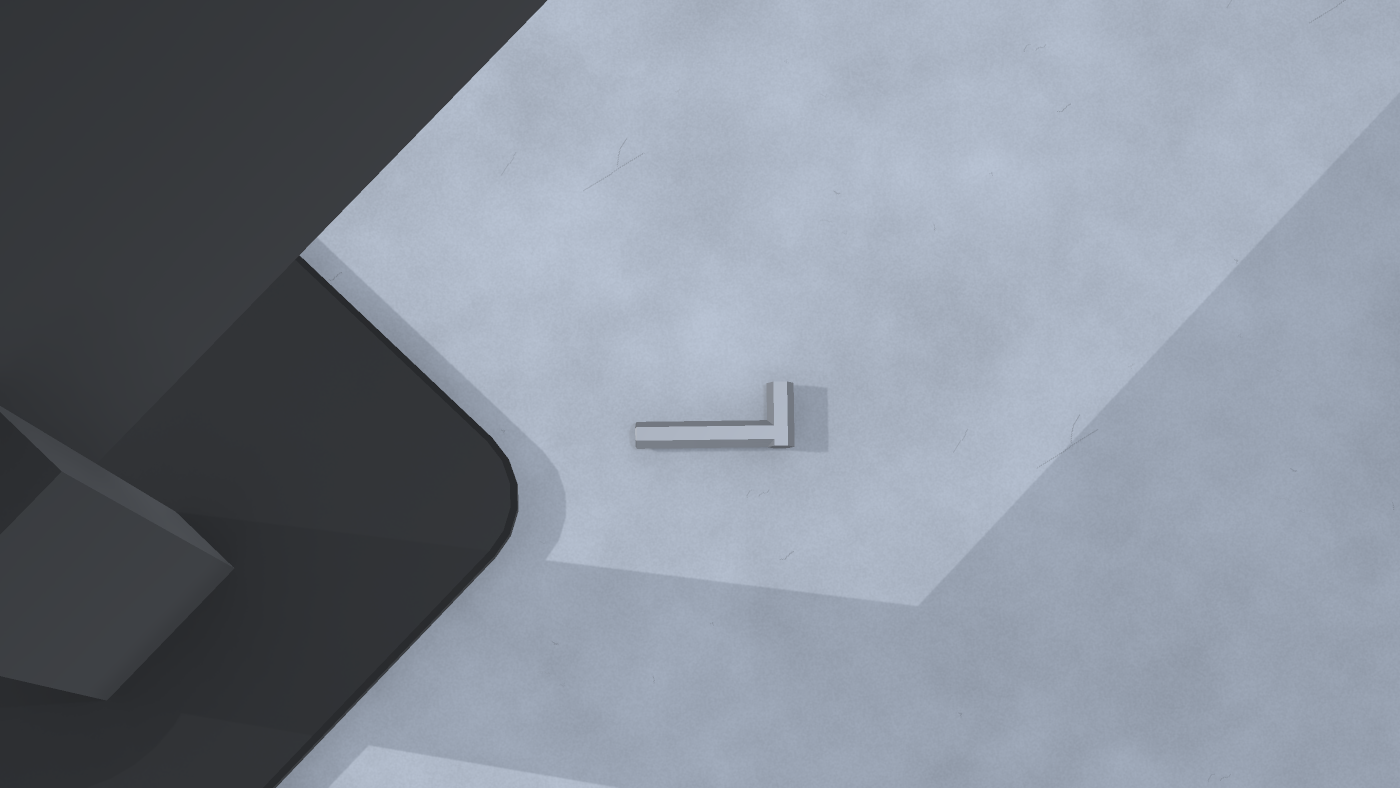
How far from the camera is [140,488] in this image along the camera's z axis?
1.027m

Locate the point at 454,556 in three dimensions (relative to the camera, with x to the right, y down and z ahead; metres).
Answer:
(-0.074, 0.049, 1.024)

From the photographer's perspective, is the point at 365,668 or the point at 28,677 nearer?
the point at 28,677

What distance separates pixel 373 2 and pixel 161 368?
0.147 m

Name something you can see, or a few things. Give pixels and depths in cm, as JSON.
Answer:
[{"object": "hex key", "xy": [727, 431], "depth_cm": 103.1}]

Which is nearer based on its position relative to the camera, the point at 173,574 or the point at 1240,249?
the point at 173,574

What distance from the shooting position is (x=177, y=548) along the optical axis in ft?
3.049

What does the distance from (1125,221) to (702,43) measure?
5.62 inches

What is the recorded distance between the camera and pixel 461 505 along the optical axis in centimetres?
102.6

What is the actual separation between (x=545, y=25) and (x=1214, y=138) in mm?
211

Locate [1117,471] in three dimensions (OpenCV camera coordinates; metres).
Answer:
(0.128, 0.024, 1.036)

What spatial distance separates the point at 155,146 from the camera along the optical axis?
0.726 meters

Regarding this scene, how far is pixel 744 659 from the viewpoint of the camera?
1029 mm

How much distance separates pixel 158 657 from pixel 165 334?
0.191 metres

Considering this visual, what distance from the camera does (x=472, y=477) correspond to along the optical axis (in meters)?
1.027

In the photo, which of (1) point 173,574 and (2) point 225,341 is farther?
(2) point 225,341

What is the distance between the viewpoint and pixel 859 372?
3.414ft

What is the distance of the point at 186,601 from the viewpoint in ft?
3.284
